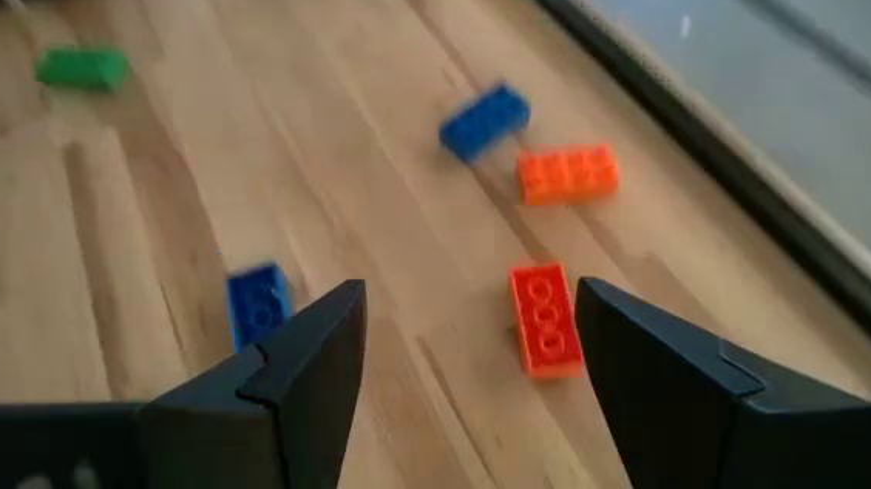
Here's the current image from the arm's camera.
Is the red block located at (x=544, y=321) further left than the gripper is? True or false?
false
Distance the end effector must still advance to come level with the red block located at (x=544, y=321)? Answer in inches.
about 6.1 inches
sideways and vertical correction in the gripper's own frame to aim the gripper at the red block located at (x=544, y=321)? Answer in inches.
right by 2.2 inches, down by 4.2 inches
